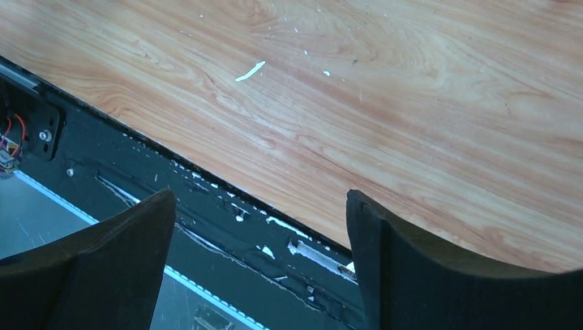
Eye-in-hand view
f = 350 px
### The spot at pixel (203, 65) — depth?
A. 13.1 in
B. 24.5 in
A. 13.1 in

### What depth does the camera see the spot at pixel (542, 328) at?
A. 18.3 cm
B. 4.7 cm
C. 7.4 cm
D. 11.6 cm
B. 4.7 cm

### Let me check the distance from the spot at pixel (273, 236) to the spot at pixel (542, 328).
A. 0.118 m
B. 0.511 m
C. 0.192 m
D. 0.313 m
D. 0.313 m

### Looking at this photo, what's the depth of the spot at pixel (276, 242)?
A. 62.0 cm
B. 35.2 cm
B. 35.2 cm

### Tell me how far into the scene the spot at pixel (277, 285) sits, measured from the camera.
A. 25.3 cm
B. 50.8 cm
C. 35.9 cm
C. 35.9 cm

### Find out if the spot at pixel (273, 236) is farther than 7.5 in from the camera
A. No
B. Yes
B. Yes

